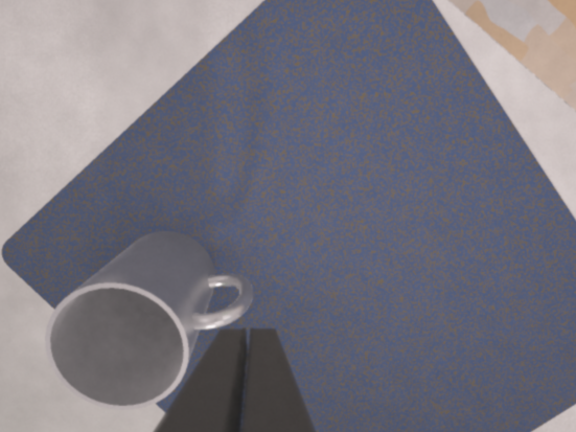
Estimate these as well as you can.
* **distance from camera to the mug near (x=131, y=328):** 28.6cm.
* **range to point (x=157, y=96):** 28.2cm.
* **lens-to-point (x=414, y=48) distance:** 28.5cm.
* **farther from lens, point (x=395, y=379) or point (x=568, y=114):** Point (x=395, y=379).
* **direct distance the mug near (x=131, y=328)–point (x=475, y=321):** 30.5cm.
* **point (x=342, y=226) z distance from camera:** 31.3cm.
